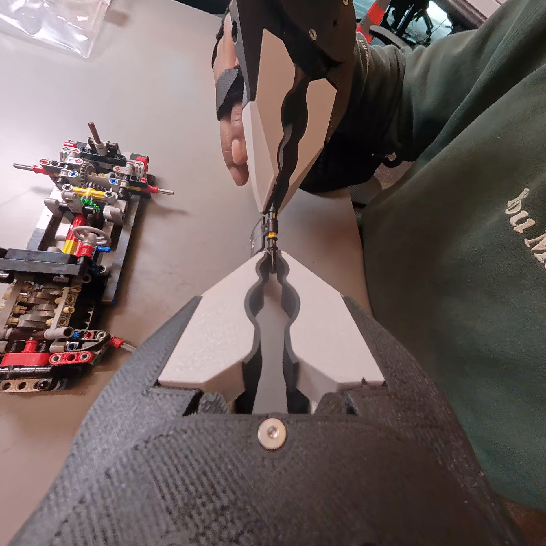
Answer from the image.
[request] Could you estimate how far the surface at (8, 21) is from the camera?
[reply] 290 mm
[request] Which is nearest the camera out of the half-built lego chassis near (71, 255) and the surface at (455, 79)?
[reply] the half-built lego chassis near (71, 255)
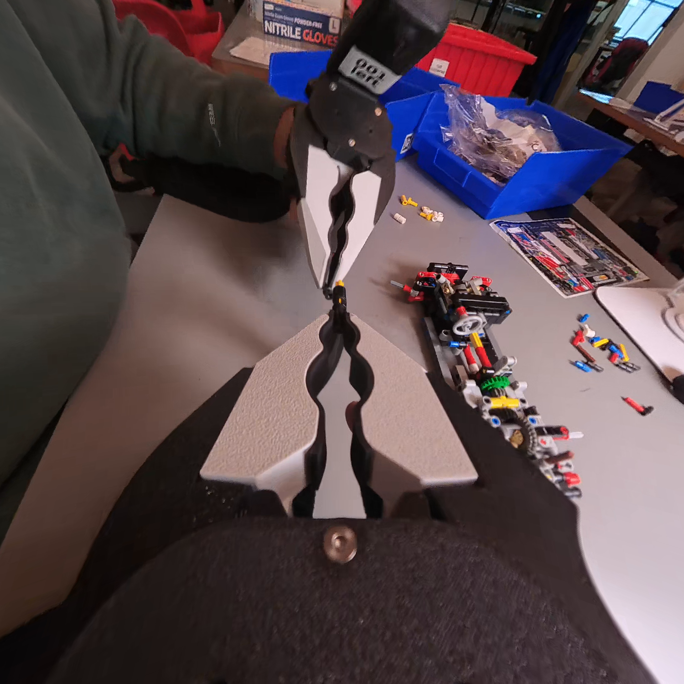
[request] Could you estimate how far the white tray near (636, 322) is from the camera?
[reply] 361 mm
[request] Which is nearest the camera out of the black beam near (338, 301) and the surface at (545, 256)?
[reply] the black beam near (338, 301)
